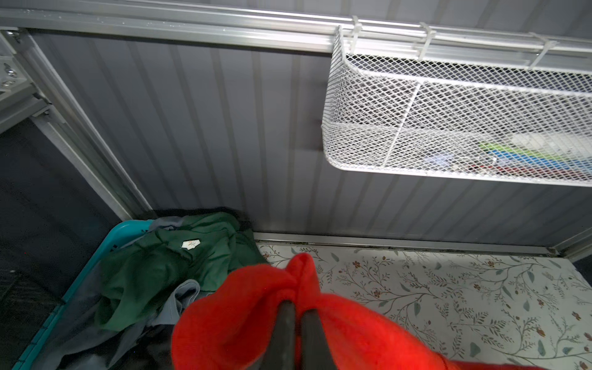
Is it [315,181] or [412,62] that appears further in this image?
[315,181]

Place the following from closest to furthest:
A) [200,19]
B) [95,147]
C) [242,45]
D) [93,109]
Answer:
1. [200,19]
2. [242,45]
3. [93,109]
4. [95,147]

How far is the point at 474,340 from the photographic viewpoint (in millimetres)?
445

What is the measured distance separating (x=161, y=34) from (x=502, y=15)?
0.42m

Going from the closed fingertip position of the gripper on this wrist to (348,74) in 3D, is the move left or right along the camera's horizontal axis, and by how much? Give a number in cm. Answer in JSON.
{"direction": "right", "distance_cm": 4.8}

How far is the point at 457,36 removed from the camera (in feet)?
0.82

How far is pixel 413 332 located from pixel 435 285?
13.2cm

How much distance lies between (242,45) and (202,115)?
5.47 inches

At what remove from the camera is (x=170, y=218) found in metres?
0.47

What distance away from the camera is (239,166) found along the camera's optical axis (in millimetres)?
435

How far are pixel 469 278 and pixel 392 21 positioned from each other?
1.943 feet

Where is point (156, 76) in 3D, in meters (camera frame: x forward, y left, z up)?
(0.311, 0.209, 0.153)

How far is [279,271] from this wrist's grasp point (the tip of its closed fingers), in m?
0.01

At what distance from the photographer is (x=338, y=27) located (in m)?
0.25

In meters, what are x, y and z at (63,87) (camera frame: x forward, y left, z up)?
(0.323, 0.363, 0.143)

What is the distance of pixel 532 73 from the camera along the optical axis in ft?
0.89

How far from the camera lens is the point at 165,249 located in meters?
0.41

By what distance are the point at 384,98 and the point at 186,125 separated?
33.0cm

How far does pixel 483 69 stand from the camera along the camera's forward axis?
268 mm

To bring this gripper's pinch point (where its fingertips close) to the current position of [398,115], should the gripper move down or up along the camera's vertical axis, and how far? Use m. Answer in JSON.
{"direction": "up", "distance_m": 0.114}

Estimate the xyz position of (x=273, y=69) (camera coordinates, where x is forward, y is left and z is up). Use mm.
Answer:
(299, 33, 156)

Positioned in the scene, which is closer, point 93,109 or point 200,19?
point 200,19

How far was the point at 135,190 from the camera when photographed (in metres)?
0.49

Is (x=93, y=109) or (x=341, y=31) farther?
(x=93, y=109)

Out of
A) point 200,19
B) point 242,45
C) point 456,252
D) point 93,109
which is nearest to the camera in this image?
point 200,19

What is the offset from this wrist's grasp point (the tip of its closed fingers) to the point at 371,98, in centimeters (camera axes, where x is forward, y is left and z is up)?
(10.4, -7.2, 12.8)

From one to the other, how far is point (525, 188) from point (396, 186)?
28.4 cm
